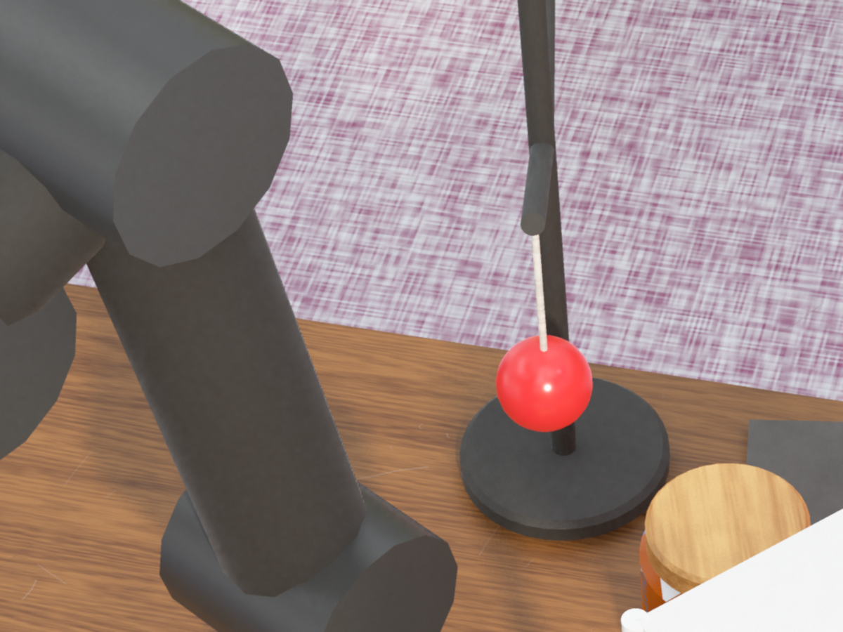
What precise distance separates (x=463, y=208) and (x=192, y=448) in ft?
5.228

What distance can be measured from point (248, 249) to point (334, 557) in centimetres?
18.2

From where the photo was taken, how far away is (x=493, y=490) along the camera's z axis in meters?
1.693

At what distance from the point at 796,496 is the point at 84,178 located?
17.70 inches

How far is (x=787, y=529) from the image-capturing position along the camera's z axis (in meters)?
1.497

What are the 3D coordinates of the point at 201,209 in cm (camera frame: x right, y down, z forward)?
(-7.5, -3.6, 120.5)

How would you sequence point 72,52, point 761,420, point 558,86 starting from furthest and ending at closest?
point 558,86, point 761,420, point 72,52

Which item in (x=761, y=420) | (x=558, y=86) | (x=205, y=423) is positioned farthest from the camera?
(x=558, y=86)

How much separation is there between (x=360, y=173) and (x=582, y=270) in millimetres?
223

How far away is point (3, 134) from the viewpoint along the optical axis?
1199mm

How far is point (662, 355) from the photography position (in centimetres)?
277.7

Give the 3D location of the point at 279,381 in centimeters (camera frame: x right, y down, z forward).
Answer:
(-5.3, 2.4, 131.3)

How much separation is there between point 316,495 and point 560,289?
293mm

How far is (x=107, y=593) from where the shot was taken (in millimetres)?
1685

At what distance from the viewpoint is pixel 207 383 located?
1.294 metres

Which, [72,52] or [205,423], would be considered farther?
[205,423]

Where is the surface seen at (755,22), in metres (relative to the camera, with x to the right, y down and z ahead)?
(0.289, -0.254, 3.052)

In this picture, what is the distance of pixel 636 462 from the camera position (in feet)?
5.574

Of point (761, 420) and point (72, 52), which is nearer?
point (72, 52)

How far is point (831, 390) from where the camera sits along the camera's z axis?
2.736 m

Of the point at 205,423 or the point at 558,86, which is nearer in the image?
the point at 205,423

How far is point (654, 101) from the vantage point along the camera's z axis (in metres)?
2.990

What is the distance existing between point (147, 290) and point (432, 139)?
5.701 feet
